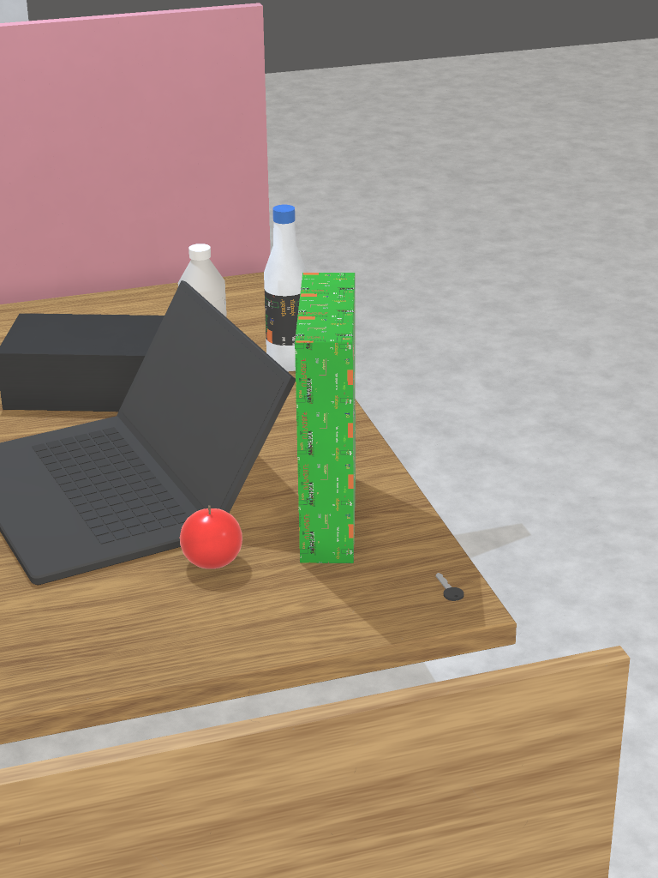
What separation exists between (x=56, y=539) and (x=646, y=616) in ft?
4.73

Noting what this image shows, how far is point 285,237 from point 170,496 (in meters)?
0.45

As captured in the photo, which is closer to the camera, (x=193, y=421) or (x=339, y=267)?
(x=193, y=421)

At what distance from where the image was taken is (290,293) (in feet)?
6.95

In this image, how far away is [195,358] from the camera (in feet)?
6.27

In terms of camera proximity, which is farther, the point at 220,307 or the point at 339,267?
the point at 339,267

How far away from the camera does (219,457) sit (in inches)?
71.19

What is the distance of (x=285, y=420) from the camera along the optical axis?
6.700ft

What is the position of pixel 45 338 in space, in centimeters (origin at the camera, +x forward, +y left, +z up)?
(207.8, 38.2, 13.6)

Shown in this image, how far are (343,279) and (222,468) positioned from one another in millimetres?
261

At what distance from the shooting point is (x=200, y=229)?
243.9cm

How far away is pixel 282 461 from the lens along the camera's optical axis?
76.51 inches

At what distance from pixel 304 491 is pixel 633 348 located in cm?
236.9

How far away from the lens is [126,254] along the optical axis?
2.42 metres

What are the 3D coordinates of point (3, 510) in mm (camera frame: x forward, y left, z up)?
(1821, 384, -85)

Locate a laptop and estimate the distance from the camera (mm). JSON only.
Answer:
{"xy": [145, 451], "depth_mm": 1946}

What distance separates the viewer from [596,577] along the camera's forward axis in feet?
9.78

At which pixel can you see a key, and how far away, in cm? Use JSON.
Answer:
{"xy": [449, 590], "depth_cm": 167.9}

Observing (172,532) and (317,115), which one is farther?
(317,115)
